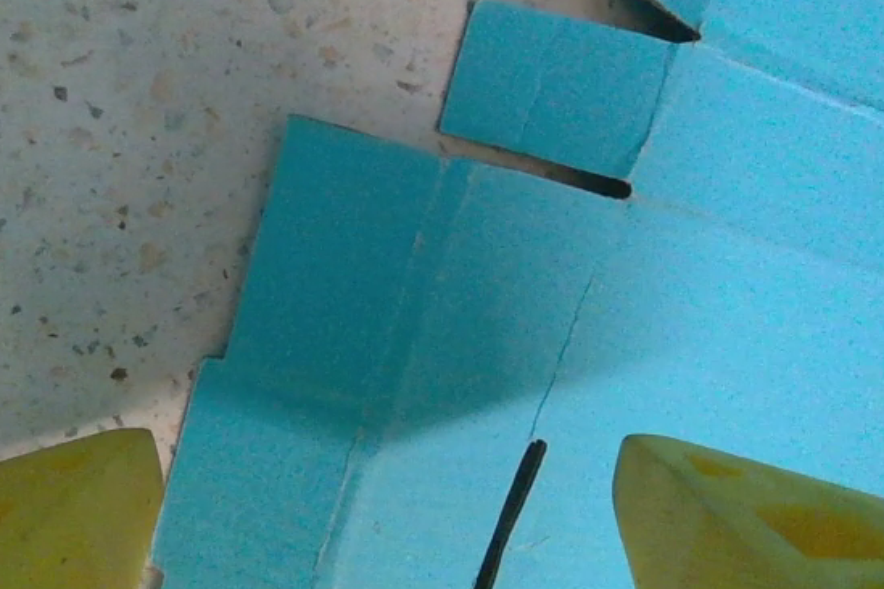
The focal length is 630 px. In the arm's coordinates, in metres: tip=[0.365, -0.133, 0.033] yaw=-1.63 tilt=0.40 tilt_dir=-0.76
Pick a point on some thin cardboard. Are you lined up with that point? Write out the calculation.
Thin cardboard: pixel (443, 313)
Going straight down, the gripper lands at: (368, 432)
Error right in the image: about 0.012 m
Error up in the image: about 0.020 m
Image right, in the arm's axes = (cos(yaw), sin(yaw)) = (cos(-1.63), sin(-1.63)) = (-0.059, -0.998)
Image up, in the arm's axes = (-sin(yaw), cos(yaw)) = (0.998, -0.059)
Move = error right * image right + error up * image up = 0.012 * (-0.059, -0.998) + 0.020 * (0.998, -0.059) = (0.019, -0.013) m
New position = tip + move = (0.365, -0.133) + (0.019, -0.013) = (0.384, -0.146) m
Distance to move = sqrt(0.019^2 + (-0.013)^2) = 0.023 m
Lined up (within 0.02 m)? 0.023 >= 0.02, so no
